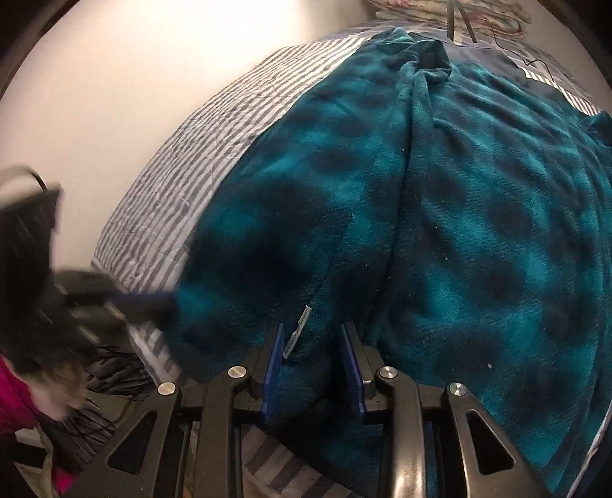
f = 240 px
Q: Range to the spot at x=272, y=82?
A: Approximately 35.7 cm.
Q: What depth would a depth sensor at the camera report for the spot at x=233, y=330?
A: Roughly 14.7 cm from the viewpoint.
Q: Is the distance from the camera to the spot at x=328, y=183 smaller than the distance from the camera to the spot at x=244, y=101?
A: Yes
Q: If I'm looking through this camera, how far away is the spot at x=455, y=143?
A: It's 15.1 cm away.
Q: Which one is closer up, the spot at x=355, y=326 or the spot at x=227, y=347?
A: The spot at x=355, y=326 is closer.
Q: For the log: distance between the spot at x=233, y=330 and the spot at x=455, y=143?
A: My estimate is 22.9 cm.
